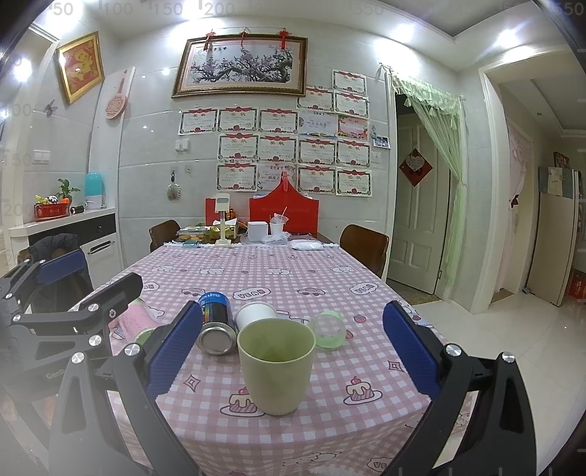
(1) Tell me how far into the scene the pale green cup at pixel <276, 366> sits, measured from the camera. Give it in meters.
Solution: Approx. 0.18 m
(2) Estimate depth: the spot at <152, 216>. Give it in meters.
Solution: Approx. 1.41 m
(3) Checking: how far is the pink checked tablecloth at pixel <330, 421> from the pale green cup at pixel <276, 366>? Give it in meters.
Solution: Approx. 0.12 m
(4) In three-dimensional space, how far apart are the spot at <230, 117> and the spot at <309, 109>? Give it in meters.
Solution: Approx. 0.55 m
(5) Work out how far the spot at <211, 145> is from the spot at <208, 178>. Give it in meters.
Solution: Approx. 0.23 m
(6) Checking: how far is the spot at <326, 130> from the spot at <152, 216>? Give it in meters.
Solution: Approx. 1.39 m
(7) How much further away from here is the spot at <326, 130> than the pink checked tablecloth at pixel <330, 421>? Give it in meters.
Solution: Approx. 1.26 m
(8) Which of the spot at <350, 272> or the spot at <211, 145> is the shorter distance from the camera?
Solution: The spot at <350, 272>
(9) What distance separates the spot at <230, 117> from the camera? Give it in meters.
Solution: Approx. 1.35 m
